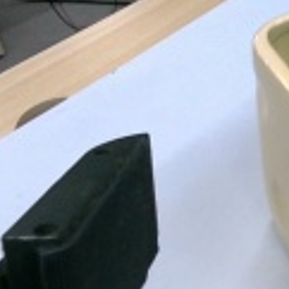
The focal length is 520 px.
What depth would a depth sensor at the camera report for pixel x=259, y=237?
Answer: 26.5 cm
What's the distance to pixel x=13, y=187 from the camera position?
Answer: 33.7 cm
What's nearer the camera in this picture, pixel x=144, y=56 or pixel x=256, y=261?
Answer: Pixel x=256, y=261
